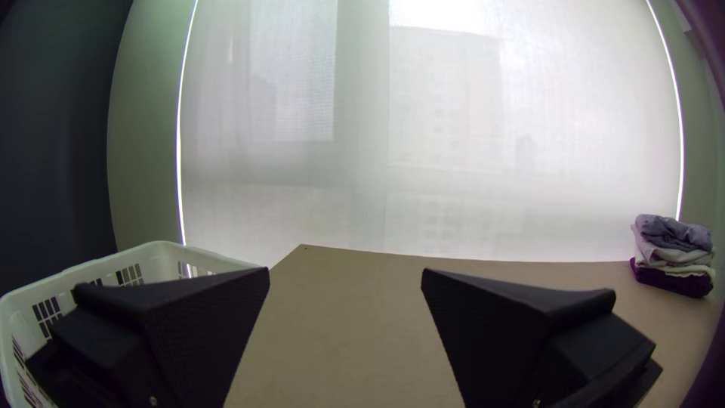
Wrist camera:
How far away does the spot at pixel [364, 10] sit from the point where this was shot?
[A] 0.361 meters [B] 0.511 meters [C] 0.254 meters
B
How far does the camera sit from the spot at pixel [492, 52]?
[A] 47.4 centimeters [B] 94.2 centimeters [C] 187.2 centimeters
A
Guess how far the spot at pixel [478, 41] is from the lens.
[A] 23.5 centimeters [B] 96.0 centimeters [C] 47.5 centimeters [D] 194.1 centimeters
C
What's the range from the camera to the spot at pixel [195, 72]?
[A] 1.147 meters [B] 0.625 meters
B
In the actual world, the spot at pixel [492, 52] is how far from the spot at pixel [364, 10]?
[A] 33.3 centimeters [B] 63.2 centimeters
A
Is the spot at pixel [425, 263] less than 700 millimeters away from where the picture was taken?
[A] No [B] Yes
B
